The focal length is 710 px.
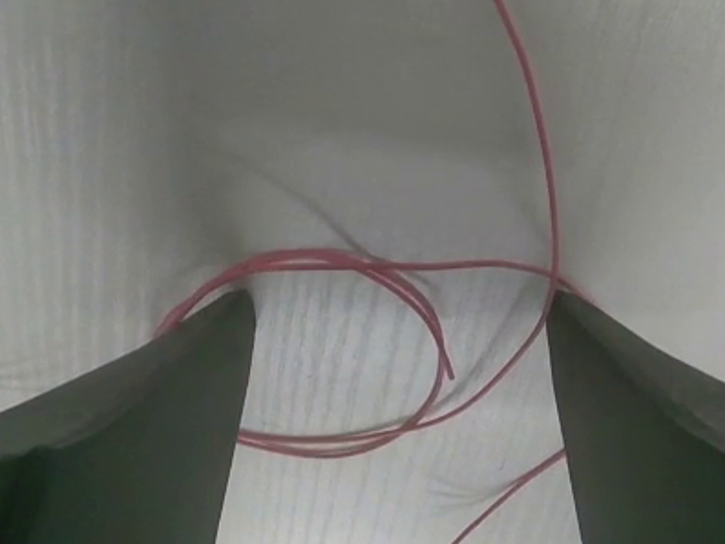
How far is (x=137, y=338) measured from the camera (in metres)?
0.16

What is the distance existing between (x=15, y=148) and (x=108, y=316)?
4.1 centimetres

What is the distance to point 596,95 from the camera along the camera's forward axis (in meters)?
0.13

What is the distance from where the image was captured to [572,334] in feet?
0.43

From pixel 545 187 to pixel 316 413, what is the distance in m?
0.08

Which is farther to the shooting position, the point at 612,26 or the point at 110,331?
the point at 110,331

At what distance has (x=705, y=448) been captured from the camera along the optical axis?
0.242 feet

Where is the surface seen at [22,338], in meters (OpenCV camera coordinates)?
(-0.076, 0.015, 0.164)

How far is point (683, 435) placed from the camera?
0.260 feet

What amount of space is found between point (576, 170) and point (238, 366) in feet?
0.25

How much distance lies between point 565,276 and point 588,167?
2.6 centimetres

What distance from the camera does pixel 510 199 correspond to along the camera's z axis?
14.2 cm

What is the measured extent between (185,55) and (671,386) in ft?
0.32

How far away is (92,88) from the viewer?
5.19 inches

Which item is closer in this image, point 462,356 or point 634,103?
point 634,103

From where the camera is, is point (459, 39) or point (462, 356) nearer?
point (459, 39)

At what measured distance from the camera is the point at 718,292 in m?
0.15

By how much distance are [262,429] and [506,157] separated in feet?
0.29

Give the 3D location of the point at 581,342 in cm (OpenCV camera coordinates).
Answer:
(3.9, 1.2, 12.4)

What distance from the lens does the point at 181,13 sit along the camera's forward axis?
0.12 metres

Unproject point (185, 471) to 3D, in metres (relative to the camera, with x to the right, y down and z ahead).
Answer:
(-0.026, 0.030, 0.109)
